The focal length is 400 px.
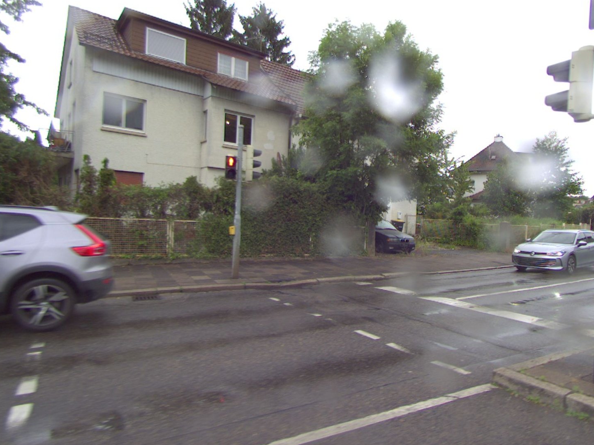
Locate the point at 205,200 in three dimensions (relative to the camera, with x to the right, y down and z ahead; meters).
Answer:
(-2.78, -0.65, 12.74)

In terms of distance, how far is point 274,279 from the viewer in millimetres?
9951

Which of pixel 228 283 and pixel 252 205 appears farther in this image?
pixel 252 205

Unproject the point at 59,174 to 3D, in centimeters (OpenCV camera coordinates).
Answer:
(-1195, -235, 2176)

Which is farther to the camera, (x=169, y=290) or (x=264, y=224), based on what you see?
(x=264, y=224)

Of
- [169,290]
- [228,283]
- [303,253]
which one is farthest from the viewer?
[303,253]

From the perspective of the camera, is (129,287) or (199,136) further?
(199,136)

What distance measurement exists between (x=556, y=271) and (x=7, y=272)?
14.4 metres

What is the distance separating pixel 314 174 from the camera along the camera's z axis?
54.4 feet

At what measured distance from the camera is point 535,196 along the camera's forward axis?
32949mm

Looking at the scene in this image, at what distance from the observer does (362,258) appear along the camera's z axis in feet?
45.2

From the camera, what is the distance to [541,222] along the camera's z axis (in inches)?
883

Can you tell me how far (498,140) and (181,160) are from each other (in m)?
39.2

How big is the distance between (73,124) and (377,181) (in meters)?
12.6

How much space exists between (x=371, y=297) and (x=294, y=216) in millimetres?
4405

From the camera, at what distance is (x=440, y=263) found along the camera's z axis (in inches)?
535

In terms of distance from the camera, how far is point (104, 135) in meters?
16.4

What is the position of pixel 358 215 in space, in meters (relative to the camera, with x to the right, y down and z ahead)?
(2.30, -0.25, 14.88)

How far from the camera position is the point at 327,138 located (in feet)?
46.8

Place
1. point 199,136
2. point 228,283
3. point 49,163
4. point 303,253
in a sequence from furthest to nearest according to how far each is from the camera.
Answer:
1. point 199,136
2. point 303,253
3. point 49,163
4. point 228,283

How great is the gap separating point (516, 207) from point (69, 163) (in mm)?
29558

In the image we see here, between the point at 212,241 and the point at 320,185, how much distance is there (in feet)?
14.0

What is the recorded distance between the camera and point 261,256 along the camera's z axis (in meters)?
13.3
